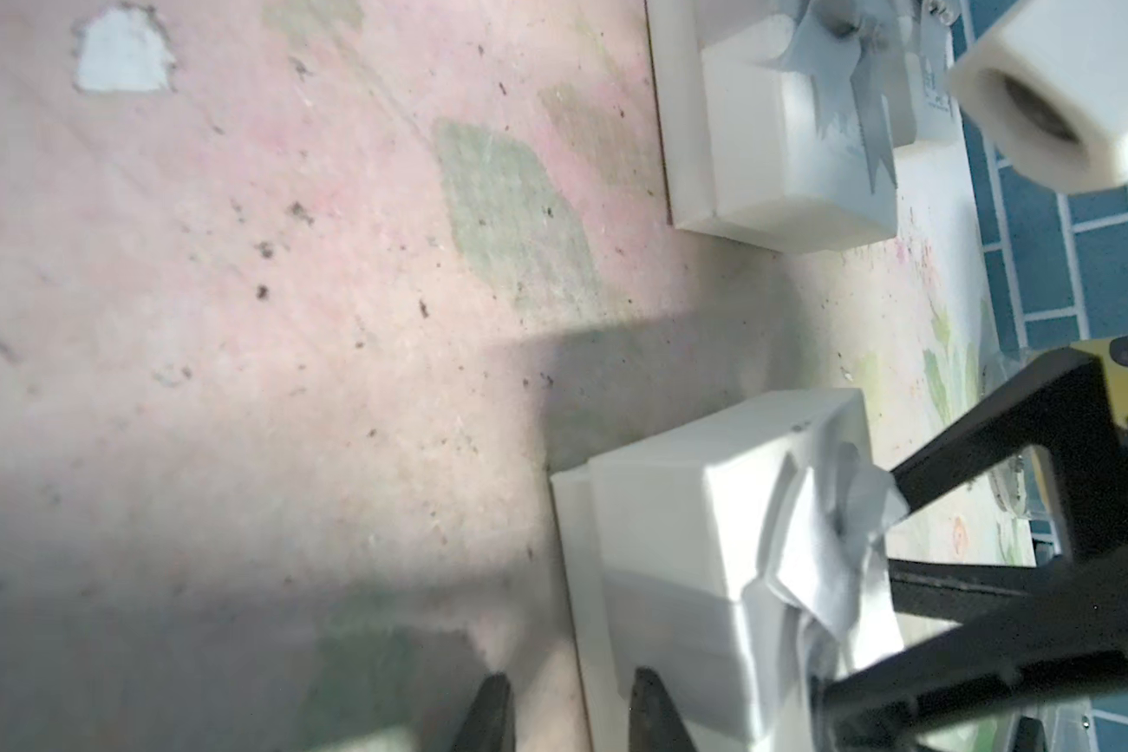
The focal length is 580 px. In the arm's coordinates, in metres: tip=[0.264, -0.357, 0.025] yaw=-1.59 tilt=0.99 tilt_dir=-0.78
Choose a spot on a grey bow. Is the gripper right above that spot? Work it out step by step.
Grey bow: at (835, 19)
Spot straight below the gripper: (539, 668)
Gap right in the image ~ 0.058 m
Gap up in the image ~ 0.128 m
Image right, in the arm's axes = (cos(yaw), sin(yaw)) = (cos(-1.59), sin(-1.59)) = (-0.019, -1.000)
Image up, in the arm's axes = (-sin(yaw), cos(yaw)) = (1.000, -0.019)
Move = gap right * image right + gap up * image up = 0.058 * (-0.019, -1.000) + 0.128 * (1.000, -0.019) = (0.127, -0.060) m
New position = tip + move = (0.264, -0.357) + (0.127, -0.060) = (0.391, -0.417) m
Distance to move = sqrt(0.127**2 + (-0.060)**2) = 0.140 m
Lined up (within 0.02 m)? 0.140 >= 0.02, so no
